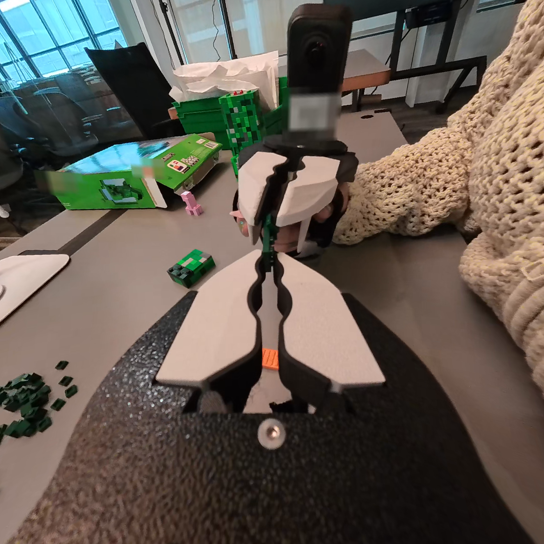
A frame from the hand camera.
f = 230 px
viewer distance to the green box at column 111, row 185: 45.1 centimetres
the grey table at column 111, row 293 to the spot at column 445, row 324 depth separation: 9.8 centimetres
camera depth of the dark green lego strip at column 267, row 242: 12.3 centimetres
